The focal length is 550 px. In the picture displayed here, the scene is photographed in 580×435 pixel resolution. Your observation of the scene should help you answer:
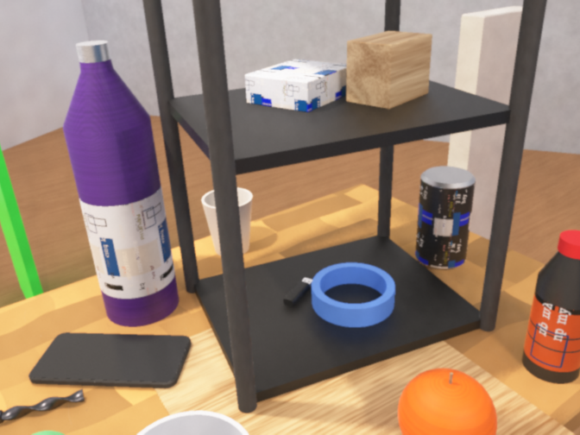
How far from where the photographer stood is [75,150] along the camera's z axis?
54.2cm

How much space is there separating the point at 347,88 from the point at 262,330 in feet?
0.885

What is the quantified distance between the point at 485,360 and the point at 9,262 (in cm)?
239.8

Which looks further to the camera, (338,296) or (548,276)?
(338,296)

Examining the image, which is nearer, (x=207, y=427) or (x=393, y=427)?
(x=207, y=427)

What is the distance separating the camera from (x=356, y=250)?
73.9cm

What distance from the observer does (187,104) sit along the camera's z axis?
0.557m

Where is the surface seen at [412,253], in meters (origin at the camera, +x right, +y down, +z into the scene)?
(0.169, 0.049, 0.755)

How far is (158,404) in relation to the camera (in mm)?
522

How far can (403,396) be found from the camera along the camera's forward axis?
0.448 meters

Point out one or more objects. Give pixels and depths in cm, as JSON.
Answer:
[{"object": "bottle", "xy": [563, 310], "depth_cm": 49.2}, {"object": "block", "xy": [388, 68], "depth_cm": 49.4}, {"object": "phone", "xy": [112, 360], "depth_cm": 56.6}, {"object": "can", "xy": [444, 217], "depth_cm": 67.6}]

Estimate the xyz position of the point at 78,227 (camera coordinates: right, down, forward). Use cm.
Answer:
(-107.0, 5.0, 274.4)

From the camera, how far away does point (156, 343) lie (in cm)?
58.7

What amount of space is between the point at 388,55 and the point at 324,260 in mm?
309

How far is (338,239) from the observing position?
79.8 centimetres

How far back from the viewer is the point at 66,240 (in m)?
2.624

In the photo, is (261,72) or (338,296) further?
(338,296)

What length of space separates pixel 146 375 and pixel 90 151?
0.229 meters
